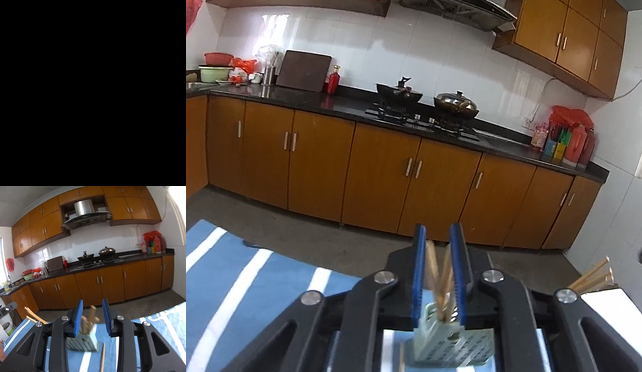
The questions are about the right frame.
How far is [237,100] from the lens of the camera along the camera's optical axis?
114.6 centimetres

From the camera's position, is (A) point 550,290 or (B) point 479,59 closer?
(A) point 550,290

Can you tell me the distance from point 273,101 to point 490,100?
1.61m

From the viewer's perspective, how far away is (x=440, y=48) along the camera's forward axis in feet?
5.36

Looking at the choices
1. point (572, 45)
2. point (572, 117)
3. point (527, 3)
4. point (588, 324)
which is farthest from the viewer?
point (572, 117)

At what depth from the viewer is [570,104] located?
184.3cm

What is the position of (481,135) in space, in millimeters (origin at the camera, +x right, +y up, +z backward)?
(502, 373, -1711)

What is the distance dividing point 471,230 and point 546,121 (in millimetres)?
1231

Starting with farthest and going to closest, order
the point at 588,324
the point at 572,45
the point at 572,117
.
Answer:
the point at 572,117, the point at 572,45, the point at 588,324

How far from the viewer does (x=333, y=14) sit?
1.47 m

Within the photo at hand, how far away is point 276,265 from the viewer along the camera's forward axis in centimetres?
39.4

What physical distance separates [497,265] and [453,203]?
22.33 inches

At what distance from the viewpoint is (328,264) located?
1253 mm

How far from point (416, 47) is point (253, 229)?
67.63 inches

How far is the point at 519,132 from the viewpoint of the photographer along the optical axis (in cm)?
193.3

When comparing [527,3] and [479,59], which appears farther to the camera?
[479,59]

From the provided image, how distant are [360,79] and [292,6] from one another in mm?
949

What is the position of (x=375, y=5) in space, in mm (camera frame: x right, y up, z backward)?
(-294, 1195, -1269)

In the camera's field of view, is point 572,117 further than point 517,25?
Yes

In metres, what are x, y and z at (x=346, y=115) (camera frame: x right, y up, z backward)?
(-0.376, 0.383, -1.261)

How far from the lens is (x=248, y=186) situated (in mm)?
1386

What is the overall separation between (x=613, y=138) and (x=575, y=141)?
1.256 feet

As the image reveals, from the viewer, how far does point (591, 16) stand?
1.17m
